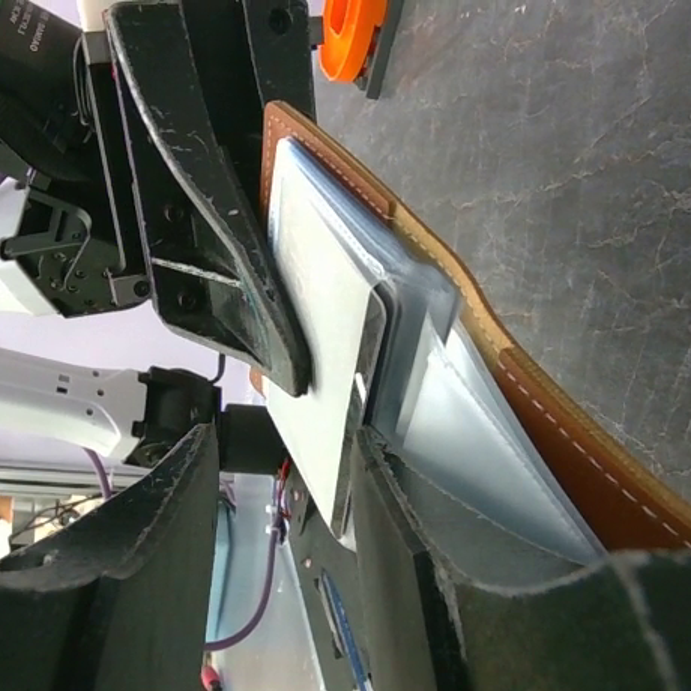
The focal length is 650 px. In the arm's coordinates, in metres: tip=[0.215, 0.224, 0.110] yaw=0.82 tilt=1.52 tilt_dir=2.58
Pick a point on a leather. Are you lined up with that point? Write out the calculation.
Leather: at (637, 514)
Spot straight below the gripper: (668, 471)
Offset right in the image ≈ 0.058 m, after correcting for the viewing angle (in raw pixels, the point is left of the landing spot)
Offset up in the image ≈ -0.030 m
Image right, in the arm's axes = (cos(yaw), sin(yaw)) = (cos(0.82), sin(0.82)) = (0.682, 0.731)
Image up, in the arm's axes = (-sin(yaw), cos(yaw)) = (-0.731, 0.682)
Move = offset right × image right + offset up × image up = 0.058 × (0.682, 0.731) + (-0.030) × (-0.731, 0.682) = (0.061, 0.022) m
Target = tip + move = (0.215, 0.224) + (0.061, 0.022) = (0.276, 0.246) m
Length of the move = √(0.061² + 0.022²) = 0.065 m
Lined up (within 0.02 m)? 0.065 ≥ 0.02, so no
